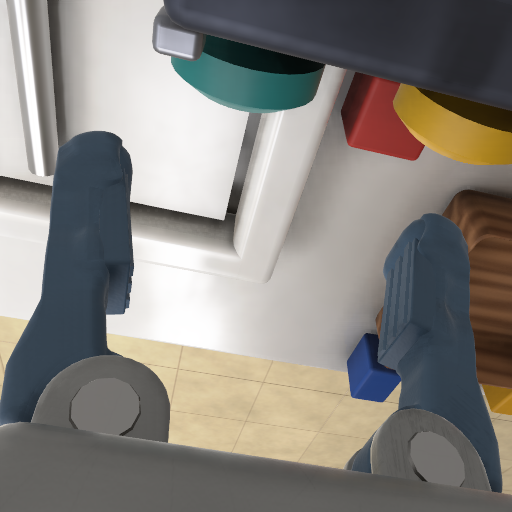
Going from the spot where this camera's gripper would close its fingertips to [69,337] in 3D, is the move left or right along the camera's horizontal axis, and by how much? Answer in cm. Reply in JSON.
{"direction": "left", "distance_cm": 3.2}

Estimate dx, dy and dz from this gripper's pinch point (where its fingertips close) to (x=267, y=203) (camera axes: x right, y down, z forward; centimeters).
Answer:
(0.5, -2.5, 20.9)

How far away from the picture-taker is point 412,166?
36.4cm

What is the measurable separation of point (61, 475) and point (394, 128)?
28.6cm

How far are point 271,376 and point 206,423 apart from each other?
1.913 ft

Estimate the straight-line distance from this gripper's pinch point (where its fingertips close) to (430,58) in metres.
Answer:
0.066

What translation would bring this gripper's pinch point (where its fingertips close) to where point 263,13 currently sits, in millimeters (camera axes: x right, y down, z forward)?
(-1, -54, 5)

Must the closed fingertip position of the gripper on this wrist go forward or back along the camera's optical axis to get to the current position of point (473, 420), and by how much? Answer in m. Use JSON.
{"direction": "back", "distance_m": 0.042}

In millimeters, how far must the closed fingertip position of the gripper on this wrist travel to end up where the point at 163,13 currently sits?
73

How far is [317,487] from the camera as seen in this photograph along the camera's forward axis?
1.90 inches

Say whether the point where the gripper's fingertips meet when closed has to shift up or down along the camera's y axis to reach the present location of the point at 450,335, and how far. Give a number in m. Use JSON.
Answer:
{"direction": "down", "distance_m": 0.029}

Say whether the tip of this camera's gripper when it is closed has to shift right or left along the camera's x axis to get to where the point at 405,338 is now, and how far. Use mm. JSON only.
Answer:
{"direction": "right", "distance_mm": 28}

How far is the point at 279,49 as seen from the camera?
136mm

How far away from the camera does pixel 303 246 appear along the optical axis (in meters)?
0.427

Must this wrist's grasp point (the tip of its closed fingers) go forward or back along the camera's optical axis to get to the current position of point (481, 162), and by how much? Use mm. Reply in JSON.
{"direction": "forward", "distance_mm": 87}

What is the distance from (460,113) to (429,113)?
1.3 cm

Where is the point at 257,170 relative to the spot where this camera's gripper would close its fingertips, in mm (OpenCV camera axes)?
(-2, -46, 194)

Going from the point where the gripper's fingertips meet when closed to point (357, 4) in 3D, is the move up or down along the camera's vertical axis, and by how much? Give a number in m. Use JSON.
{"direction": "up", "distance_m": 0.055}

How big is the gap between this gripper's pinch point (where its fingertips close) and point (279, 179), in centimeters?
19.9

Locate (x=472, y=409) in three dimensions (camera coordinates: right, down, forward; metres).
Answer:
(0.039, 0.027, 0.082)
